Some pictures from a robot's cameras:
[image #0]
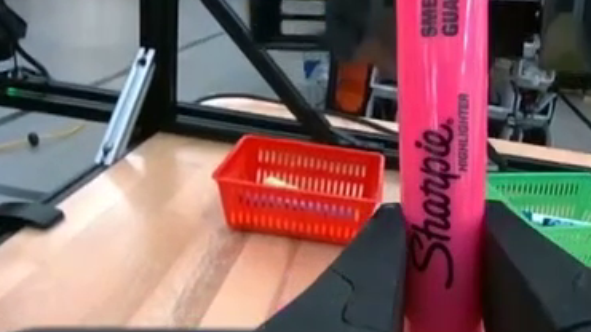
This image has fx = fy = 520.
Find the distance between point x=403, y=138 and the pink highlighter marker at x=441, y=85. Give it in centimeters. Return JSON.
{"estimate_cm": 1.2}
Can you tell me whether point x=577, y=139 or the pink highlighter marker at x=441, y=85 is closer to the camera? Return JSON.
{"estimate": "pink highlighter marker at x=441, y=85"}
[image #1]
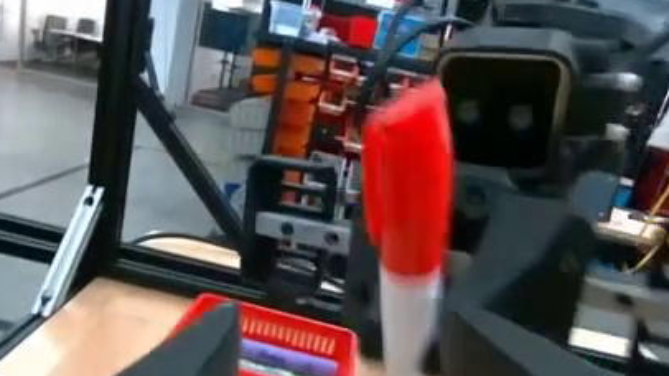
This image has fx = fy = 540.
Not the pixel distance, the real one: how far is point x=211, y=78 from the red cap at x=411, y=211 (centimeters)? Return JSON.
{"estimate_cm": 476.3}
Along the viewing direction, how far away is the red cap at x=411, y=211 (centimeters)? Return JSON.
{"estimate_cm": 10.9}
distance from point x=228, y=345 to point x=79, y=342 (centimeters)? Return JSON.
{"estimate_cm": 44.7}
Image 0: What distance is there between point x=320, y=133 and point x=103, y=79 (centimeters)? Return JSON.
{"estimate_cm": 275.4}
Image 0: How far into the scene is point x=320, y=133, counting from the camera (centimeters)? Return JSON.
{"estimate_cm": 65.2}
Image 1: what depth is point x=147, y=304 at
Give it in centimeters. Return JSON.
{"estimate_cm": 56.0}
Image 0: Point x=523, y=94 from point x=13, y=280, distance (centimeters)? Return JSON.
{"estimate_cm": 208.7}
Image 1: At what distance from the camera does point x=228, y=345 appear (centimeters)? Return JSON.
{"estimate_cm": 8.6}
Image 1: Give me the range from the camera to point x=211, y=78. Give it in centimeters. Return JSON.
{"estimate_cm": 464.5}
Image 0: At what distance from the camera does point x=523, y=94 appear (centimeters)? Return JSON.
{"estimate_cm": 209.3}
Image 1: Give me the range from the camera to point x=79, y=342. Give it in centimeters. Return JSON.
{"estimate_cm": 45.9}
